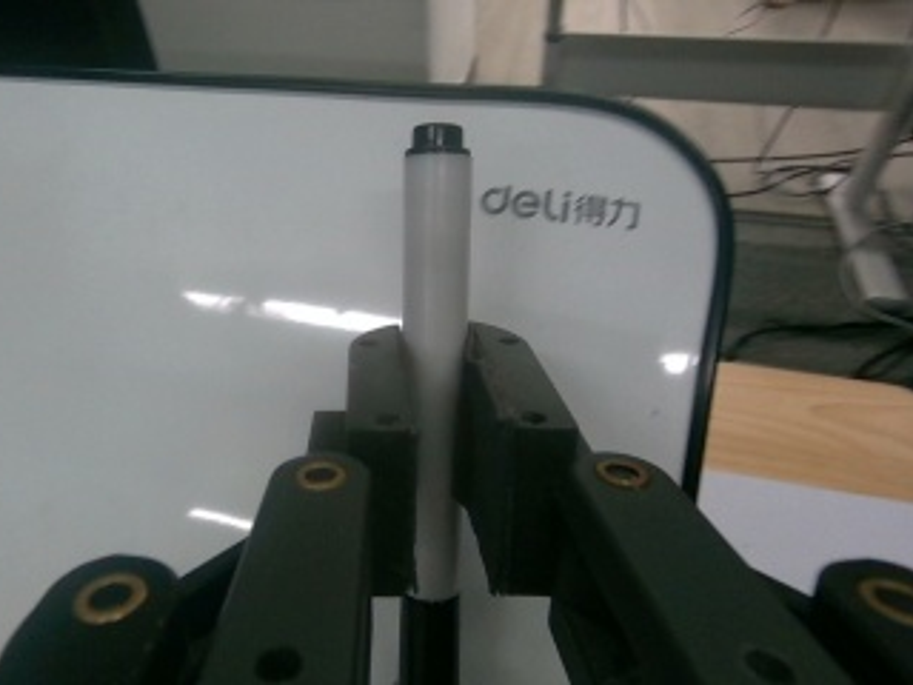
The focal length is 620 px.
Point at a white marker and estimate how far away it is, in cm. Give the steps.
Position in the image: (435, 158)
Edges: (429, 600), (439, 124)
Span in the image = √((439 − 429)² + (600 − 124)²) = 476 px
Actual span ≈ 7.1 cm
Depth = focal length × actual span ÷ span in the image = 620 × 7.1 ÷ 476 = 9.2 cm
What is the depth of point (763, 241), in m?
1.574
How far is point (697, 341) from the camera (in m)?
0.112
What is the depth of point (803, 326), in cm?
136.5
